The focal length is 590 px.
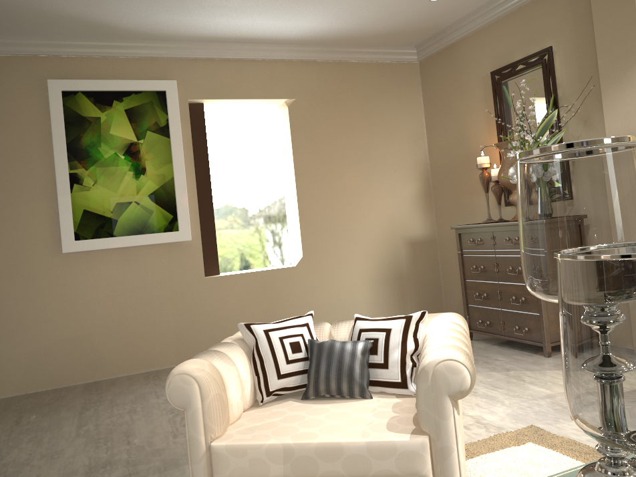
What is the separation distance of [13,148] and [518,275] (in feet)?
11.1

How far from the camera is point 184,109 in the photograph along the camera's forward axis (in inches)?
173

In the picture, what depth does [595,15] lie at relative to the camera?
3351mm

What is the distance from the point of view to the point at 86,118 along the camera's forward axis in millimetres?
4084

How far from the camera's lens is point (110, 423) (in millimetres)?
3087

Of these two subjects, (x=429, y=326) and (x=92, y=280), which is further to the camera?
(x=92, y=280)

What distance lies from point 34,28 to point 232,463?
3384mm

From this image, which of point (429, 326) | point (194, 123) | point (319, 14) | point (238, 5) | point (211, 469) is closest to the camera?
point (211, 469)

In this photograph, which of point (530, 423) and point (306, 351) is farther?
point (530, 423)

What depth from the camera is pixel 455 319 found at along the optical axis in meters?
1.96

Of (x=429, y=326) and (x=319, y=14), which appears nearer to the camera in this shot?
(x=429, y=326)

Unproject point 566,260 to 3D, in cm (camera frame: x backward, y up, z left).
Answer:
(-86, -3, -36)

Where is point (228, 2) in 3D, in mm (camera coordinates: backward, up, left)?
(-3699, 1499, 566)

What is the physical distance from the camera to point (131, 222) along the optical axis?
419 centimetres

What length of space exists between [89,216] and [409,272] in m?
2.60

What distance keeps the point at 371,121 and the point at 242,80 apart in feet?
3.78

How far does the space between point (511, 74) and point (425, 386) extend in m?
3.17

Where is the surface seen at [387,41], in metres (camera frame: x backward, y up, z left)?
(-4.87, 1.64, -0.58)

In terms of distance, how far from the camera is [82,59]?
4.12 metres

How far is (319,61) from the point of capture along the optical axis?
4.80 metres

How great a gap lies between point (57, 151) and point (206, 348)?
1.73 meters

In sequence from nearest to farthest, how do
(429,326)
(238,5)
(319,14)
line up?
(429,326)
(238,5)
(319,14)

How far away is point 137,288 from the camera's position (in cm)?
424
